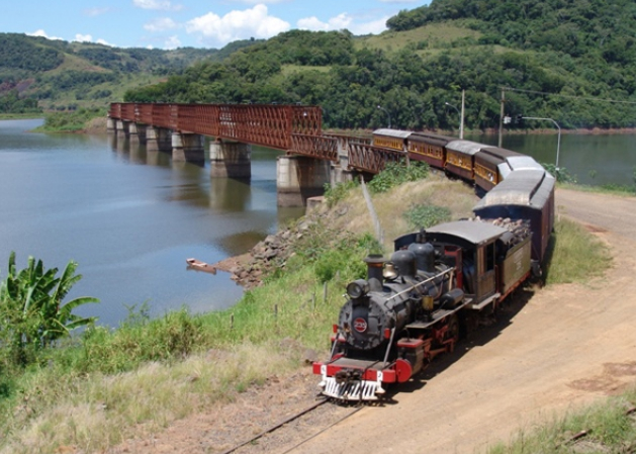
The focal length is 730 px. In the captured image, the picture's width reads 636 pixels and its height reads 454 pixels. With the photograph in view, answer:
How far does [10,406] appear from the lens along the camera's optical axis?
14.2 m

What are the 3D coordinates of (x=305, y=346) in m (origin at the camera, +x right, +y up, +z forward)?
(-0.28, -2.72, 16.62)

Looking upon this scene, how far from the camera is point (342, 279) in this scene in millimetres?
21922

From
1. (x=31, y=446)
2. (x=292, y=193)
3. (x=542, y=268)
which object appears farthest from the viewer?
(x=292, y=193)

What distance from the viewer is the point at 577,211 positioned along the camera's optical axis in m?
34.2

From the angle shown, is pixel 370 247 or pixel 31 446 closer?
pixel 31 446

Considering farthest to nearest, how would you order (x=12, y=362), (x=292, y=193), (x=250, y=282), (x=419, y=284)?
(x=292, y=193) > (x=250, y=282) > (x=12, y=362) > (x=419, y=284)

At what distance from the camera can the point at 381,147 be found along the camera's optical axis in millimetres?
53562

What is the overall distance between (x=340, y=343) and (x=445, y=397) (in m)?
2.33

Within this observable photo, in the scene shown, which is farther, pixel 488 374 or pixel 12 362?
pixel 12 362

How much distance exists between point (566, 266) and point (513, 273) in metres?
5.47

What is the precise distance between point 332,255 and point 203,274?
13.0 metres

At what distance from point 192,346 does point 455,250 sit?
21.3ft

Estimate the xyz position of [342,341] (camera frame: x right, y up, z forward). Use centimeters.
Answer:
(48, -226, 1439)

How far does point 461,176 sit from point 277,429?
95.7ft

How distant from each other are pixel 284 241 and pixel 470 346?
810 inches

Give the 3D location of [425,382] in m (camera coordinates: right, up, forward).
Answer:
(2.12, -3.08, 14.42)

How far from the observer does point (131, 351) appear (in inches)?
654

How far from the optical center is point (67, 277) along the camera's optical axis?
20094 millimetres

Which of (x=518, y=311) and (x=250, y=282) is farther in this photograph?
(x=250, y=282)

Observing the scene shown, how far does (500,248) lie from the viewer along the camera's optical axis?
1783cm

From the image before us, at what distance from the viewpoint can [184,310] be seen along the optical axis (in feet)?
60.3

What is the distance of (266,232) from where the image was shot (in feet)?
159
